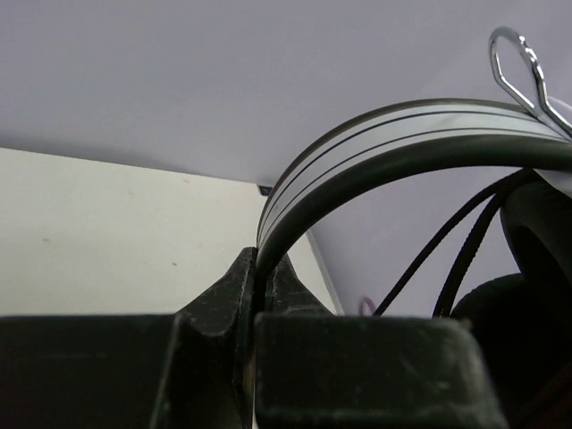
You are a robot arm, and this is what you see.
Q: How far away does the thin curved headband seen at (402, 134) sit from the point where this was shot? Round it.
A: 9cm
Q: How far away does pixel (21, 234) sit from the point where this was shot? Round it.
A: 51cm
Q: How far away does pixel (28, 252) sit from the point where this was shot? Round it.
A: 51cm
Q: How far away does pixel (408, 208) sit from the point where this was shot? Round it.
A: 81cm
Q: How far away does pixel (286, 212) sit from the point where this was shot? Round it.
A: 10cm
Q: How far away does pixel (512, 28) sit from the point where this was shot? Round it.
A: 63cm
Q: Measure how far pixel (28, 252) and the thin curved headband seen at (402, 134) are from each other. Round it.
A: 58cm
